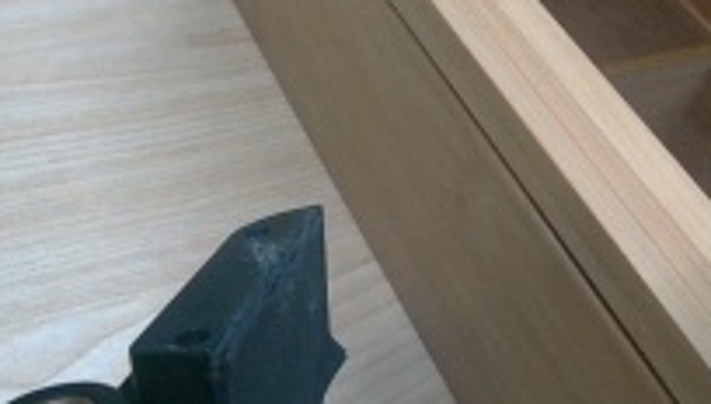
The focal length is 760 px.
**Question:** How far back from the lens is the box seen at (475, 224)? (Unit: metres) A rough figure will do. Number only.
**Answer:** 0.16

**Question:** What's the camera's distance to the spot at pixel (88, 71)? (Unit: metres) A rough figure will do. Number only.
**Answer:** 0.25

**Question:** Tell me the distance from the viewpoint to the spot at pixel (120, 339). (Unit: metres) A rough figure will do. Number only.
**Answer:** 0.19

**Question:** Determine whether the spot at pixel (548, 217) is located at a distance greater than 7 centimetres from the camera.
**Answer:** yes

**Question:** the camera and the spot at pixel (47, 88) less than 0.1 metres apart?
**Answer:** no

